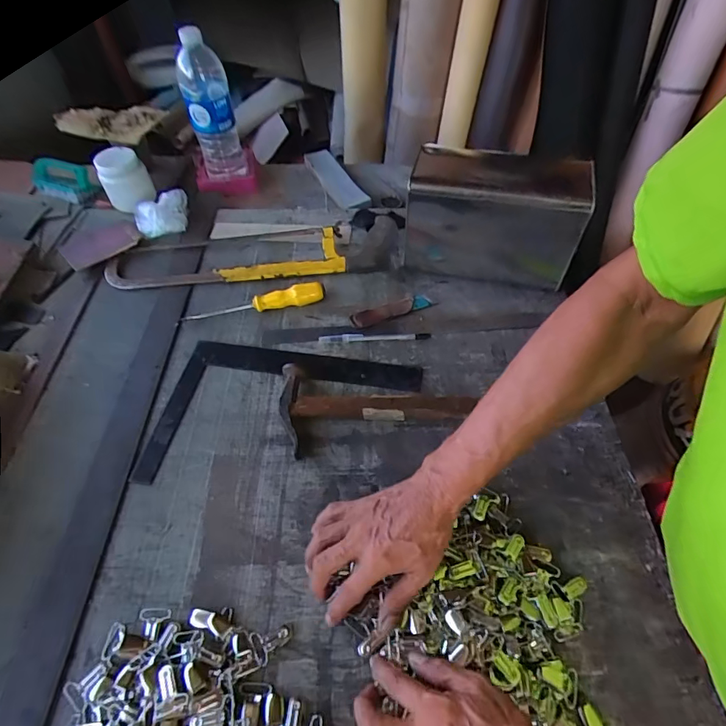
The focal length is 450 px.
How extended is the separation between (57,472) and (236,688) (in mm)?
320

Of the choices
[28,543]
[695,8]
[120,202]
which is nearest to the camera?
[28,543]

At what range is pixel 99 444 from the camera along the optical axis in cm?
53.6

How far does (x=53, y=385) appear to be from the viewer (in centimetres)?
59.8

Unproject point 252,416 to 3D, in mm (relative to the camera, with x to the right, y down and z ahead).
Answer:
(-137, 66, 559)

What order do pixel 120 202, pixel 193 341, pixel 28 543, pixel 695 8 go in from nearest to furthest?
pixel 28 543
pixel 193 341
pixel 120 202
pixel 695 8

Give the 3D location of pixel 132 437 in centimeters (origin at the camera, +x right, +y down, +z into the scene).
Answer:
(-27.6, 8.9, 54.1)

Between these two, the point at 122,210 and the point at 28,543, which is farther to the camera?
the point at 122,210

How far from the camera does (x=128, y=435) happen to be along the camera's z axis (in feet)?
1.781

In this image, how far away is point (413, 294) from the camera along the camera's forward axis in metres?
0.685

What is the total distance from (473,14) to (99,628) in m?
1.491

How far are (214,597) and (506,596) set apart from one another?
0.900 feet

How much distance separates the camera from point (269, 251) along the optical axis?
768mm

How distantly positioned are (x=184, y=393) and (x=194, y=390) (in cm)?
1.2

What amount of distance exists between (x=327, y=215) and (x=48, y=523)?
618 millimetres

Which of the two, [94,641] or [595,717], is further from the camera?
[94,641]

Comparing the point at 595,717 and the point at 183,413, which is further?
the point at 183,413

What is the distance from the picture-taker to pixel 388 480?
50.7 cm

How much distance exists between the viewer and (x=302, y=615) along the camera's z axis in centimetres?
42.5

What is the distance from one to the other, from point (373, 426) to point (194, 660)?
0.286m

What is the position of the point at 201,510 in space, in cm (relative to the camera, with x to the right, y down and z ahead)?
(-17.4, 15.9, 48.7)

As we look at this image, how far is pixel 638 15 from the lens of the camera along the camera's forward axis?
1064 mm

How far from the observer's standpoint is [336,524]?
42.8 cm
